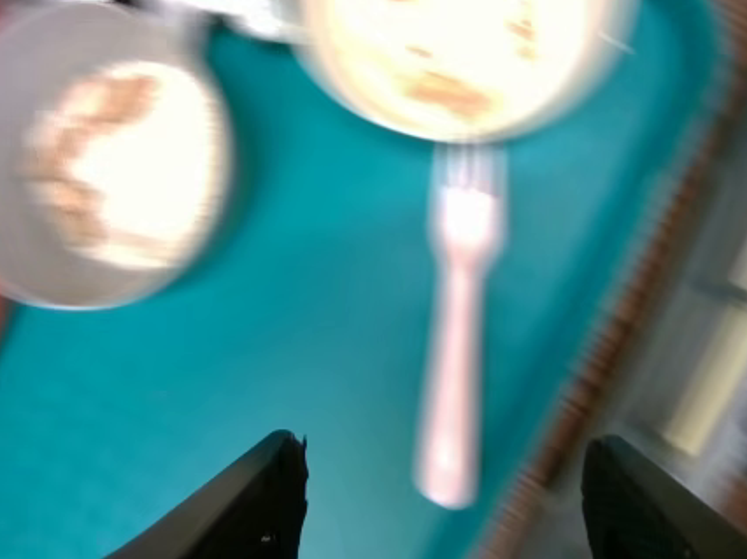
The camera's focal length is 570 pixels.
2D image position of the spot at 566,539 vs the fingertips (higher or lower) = lower
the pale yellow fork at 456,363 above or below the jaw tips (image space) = above
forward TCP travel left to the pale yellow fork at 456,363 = 13 cm
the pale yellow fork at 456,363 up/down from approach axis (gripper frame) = down by 7 cm
